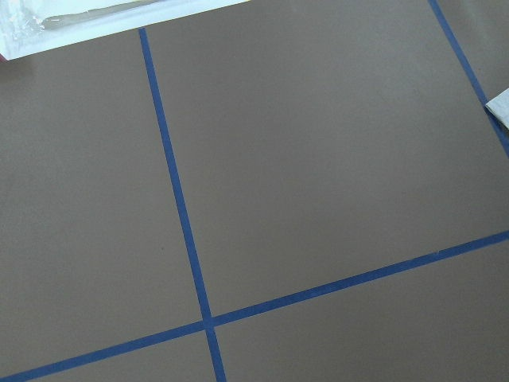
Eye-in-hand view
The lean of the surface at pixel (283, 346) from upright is 90 degrees.
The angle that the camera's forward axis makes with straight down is 16 degrees.
